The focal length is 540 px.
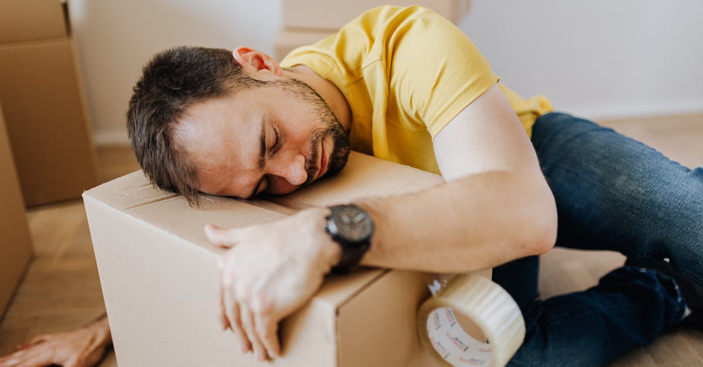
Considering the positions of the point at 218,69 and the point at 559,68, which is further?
the point at 559,68

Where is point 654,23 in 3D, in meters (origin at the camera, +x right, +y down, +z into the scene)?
(1.22, -0.65, 2.18)

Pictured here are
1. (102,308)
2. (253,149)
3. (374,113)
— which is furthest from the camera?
(102,308)

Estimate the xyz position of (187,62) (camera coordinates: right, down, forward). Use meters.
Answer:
(-0.26, -0.19, 0.87)

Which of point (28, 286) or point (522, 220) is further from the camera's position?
point (28, 286)

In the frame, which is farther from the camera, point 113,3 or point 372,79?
point 113,3

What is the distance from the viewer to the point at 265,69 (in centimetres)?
94

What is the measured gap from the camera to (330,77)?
1.00 m

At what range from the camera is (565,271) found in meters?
1.36

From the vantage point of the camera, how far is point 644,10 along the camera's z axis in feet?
7.06

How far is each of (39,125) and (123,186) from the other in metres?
1.05

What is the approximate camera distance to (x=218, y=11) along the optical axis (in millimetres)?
2039

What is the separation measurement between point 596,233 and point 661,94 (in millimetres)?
1602

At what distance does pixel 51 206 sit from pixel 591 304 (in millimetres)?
1596

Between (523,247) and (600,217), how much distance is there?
0.47 metres

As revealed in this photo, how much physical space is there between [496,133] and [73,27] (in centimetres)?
180

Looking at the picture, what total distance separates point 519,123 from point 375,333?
1.27ft

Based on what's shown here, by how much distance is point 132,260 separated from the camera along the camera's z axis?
0.74m

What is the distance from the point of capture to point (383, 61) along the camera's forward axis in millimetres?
918

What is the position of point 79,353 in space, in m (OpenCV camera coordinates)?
(-0.52, 0.33, 1.04)

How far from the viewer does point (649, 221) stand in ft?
3.14

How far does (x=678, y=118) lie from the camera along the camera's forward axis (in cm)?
231

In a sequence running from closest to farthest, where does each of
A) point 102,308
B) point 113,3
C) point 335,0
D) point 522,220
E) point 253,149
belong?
point 522,220, point 253,149, point 102,308, point 335,0, point 113,3
